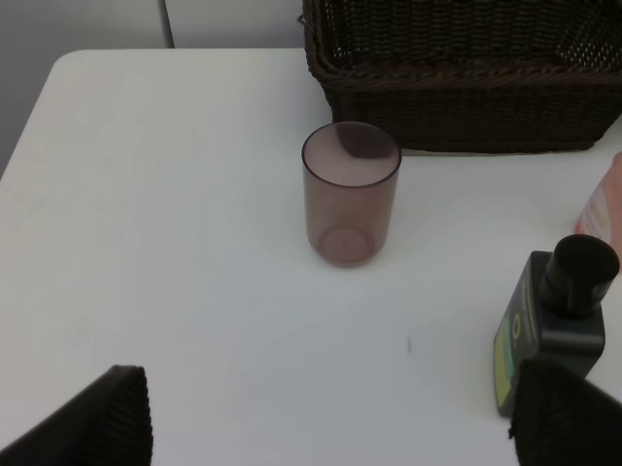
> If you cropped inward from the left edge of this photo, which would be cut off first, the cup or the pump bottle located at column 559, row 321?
the cup
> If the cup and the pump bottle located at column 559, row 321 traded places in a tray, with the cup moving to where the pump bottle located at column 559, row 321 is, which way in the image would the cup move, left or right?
right
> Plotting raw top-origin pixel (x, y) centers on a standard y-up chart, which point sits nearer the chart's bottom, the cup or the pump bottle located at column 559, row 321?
the cup
